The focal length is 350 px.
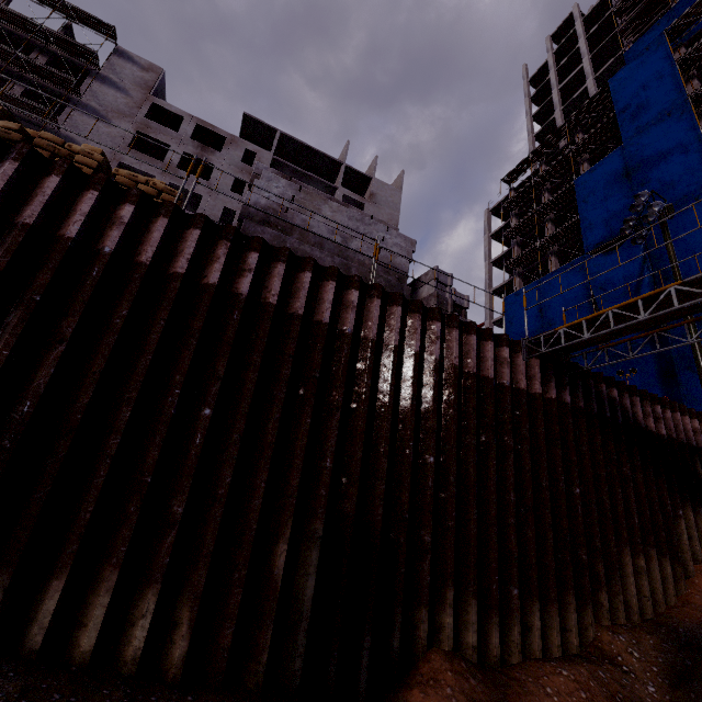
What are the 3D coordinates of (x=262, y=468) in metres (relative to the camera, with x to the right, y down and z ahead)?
(-1.31, 1.75, 5.21)

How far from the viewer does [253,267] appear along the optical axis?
6.14 m

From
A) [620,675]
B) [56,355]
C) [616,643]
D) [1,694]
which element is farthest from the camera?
[616,643]

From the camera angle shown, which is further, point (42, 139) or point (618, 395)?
point (618, 395)

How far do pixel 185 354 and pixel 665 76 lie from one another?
38454 mm

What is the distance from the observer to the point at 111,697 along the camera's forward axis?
3.47 metres

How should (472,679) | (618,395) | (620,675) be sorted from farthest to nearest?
(618,395)
(620,675)
(472,679)

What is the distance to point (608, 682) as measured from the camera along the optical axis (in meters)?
5.74

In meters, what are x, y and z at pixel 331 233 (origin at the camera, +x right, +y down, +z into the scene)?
(-0.44, -2.69, 8.00)

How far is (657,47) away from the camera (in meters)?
27.0

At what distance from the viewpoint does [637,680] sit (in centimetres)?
595

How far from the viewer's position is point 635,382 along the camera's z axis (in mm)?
21781

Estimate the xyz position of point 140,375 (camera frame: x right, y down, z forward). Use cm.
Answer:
(-293, 34, 490)

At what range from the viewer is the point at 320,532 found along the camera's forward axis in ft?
17.3

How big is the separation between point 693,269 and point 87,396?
2909 centimetres

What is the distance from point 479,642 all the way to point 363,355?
5281 millimetres

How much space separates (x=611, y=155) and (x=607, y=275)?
10.9 meters

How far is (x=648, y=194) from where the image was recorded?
16.6m

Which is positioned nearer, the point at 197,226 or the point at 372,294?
the point at 197,226

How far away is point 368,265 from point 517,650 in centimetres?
787

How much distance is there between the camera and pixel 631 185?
1013 inches

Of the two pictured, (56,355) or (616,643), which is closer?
(56,355)

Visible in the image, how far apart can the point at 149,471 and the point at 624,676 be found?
846cm
